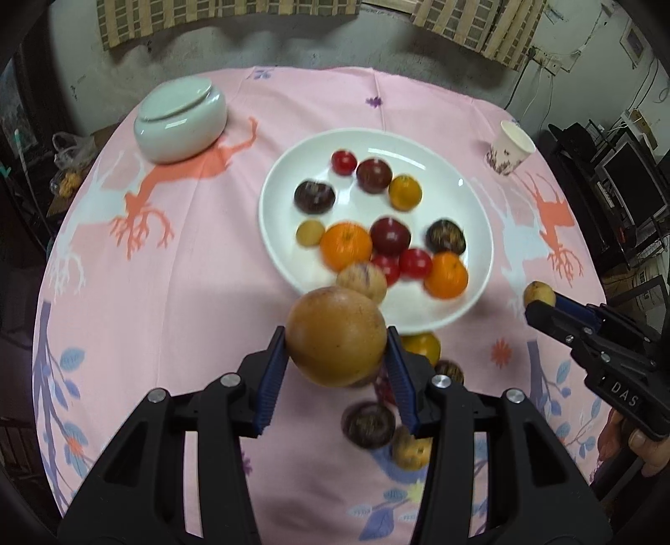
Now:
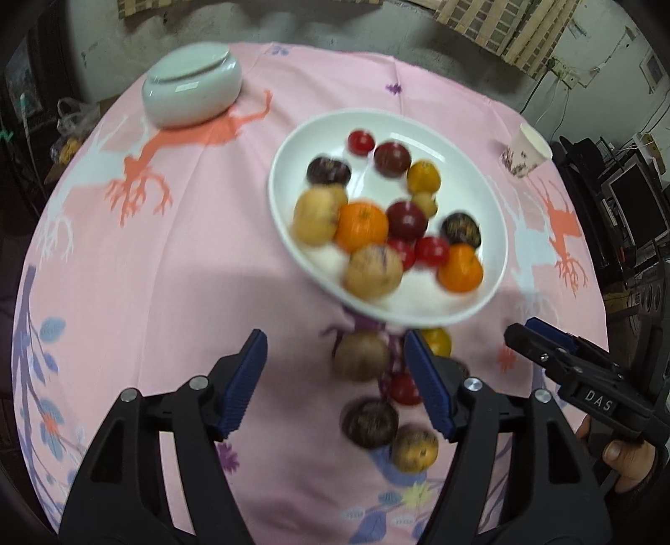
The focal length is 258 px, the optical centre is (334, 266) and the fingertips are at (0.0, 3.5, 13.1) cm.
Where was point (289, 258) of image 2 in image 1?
[282, 279]
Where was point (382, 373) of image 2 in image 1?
[376, 378]
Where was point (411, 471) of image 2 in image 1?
[411, 469]
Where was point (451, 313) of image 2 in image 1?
[438, 318]
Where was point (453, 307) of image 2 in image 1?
[440, 313]
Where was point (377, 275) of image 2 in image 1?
[361, 291]
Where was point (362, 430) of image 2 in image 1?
[361, 431]
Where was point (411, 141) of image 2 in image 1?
[391, 155]
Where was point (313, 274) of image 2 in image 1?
[304, 293]
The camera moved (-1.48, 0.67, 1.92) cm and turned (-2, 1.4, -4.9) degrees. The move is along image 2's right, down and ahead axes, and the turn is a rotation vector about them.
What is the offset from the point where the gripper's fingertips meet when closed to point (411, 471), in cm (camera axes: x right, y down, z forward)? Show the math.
In image 1: (411, 469)
Lens distortion: too large to triangulate
Depth ~ 14.6 cm
Right of the camera ~ 5.9 cm
Down from the camera ~ 15.9 cm
Offset = (right, down, depth) - fingertips = (5.9, 15.9, 14.6) - (0.0, 3.5, 13.1) = (5.9, 12.4, 1.5) cm
Would closing now pinch that exact spot? no
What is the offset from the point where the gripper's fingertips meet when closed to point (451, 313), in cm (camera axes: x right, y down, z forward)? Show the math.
In image 1: (438, 318)
Lens distortion: too large to triangulate
Depth ~ 19.7 cm
Right of the camera ~ 9.7 cm
Down from the camera ~ 3.9 cm
Offset = (right, down, depth) - fingertips = (9.7, 3.9, 19.7) - (0.0, 3.5, 13.1) = (9.7, 0.4, 6.6) cm
Would closing now pinch that exact spot? no
